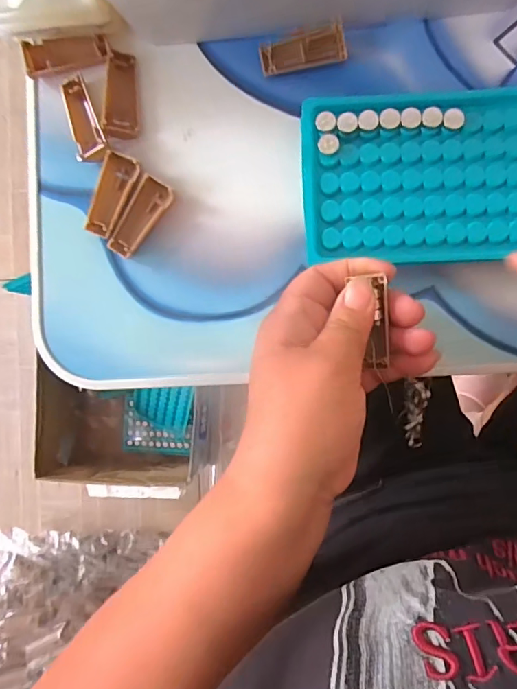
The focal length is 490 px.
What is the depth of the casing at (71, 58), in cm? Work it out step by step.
Endpoints: (23, 59), (111, 51)
Physical span ≈ 5.4 cm
Apparent span = √((111 - 23)² + (59 - 51)²) = 88 px
Distance = focal length × physical span / apparent span = 490 × 5.4 / 88 = 30.1 cm
